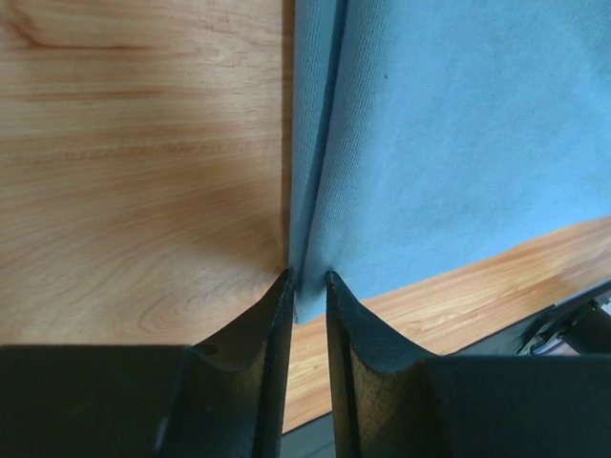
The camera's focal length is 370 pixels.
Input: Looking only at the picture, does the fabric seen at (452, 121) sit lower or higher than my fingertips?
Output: higher
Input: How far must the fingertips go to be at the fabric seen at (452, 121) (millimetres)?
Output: about 82 millimetres
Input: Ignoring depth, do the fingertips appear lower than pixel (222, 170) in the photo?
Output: yes
